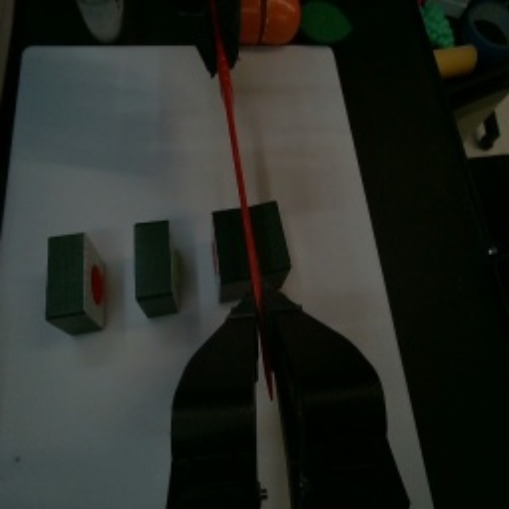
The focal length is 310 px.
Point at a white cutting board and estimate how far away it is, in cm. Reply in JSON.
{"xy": [108, 140], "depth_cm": 23.1}
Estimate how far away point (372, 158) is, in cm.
25.3
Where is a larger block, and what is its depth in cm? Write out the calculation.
Position in the image: (74, 285)
Edge pixels: (46, 284), (104, 284)
Size in the image = 104 - 46 = 58 px
Physical size ≈ 3.2 cm
Distance from the camera = focal length * physical size / size in the image = 310 * 3.2 / 58 = 17.1 cm
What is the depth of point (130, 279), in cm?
20.0
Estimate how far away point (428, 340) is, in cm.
20.9
